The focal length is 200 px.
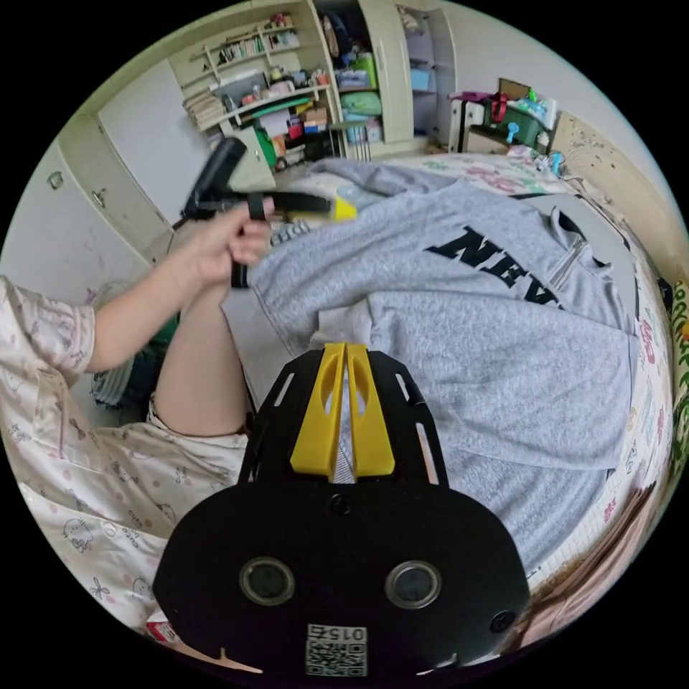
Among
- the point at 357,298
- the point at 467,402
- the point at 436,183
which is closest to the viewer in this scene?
the point at 467,402

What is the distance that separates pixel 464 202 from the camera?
0.32 metres

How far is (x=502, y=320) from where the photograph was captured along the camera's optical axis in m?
0.20

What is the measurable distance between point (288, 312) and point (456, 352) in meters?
0.21

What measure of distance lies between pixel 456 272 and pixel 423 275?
5.0 centimetres

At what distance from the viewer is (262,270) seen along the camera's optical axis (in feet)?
0.99

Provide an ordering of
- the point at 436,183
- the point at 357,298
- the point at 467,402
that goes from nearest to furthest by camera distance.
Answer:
the point at 467,402
the point at 357,298
the point at 436,183

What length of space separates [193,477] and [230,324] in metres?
0.27

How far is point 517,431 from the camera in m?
0.16

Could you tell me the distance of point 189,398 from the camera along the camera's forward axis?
0.27 meters

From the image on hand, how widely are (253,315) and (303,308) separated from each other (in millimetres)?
75

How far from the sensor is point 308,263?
0.29m

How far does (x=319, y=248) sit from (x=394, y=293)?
0.17 meters

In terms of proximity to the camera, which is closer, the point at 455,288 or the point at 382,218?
the point at 455,288

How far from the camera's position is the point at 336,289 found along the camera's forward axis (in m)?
0.26

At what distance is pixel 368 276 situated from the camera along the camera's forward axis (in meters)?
0.26

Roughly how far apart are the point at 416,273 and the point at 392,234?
0.10 m

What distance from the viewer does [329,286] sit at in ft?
0.85

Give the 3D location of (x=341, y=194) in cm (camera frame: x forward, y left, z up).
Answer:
(40.9, 0.9, 38.6)

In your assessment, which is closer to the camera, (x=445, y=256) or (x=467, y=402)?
(x=467, y=402)

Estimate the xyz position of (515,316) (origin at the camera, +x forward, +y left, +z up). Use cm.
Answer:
(19.6, -21.4, 4.4)

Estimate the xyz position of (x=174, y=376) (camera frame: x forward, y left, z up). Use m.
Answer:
(0.263, 0.284, -0.041)

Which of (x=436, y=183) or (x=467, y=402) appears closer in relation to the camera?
(x=467, y=402)
